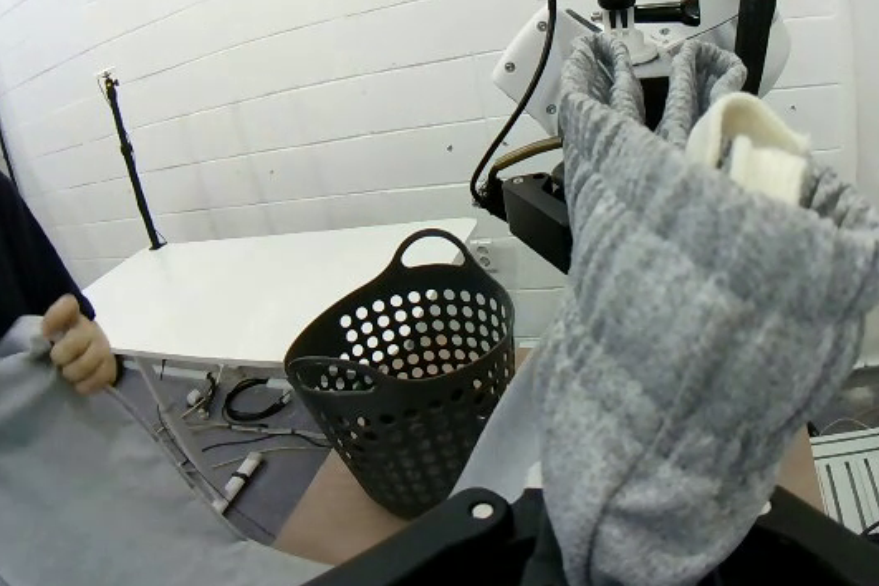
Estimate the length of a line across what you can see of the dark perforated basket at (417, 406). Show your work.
Actual size ≈ 22.8 cm
Edge pixels: (336, 448), (507, 296)
Size in pixels = sqrt((507 - 336)^2 + (448 - 296)^2) = 229 px
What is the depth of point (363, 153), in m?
1.85
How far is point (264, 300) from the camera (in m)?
1.15
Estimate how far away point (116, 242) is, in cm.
224.8
